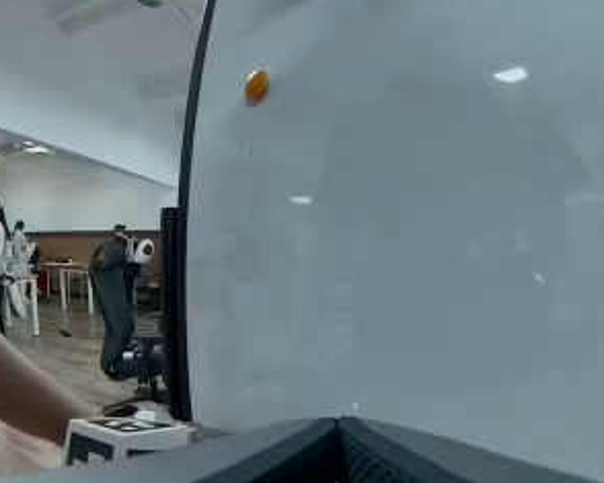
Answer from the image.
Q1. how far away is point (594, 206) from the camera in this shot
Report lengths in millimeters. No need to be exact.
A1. around 134 millimetres

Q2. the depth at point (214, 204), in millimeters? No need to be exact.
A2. around 333 millimetres

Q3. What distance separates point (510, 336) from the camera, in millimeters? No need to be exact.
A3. around 159 millimetres

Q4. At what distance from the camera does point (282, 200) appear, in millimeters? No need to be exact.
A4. around 275 millimetres

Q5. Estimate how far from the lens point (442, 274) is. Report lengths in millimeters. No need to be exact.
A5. around 189 millimetres

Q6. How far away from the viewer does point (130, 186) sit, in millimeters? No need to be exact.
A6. around 4176 millimetres

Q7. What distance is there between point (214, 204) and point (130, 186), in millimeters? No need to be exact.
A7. around 4566 millimetres

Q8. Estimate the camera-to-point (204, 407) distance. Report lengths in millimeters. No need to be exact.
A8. around 339 millimetres

